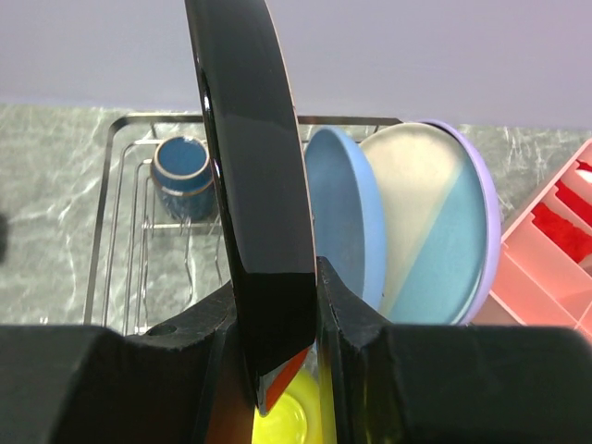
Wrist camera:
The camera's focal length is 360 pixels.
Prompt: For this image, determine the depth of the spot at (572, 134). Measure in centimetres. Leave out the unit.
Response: 59.4

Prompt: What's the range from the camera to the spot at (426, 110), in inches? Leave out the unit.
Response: 21.0

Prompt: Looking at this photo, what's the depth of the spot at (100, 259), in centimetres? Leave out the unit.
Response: 39.6

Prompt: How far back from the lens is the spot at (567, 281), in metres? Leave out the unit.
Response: 0.428

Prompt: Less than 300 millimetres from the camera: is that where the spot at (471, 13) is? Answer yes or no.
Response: no

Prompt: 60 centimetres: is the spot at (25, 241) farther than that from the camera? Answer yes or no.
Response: no

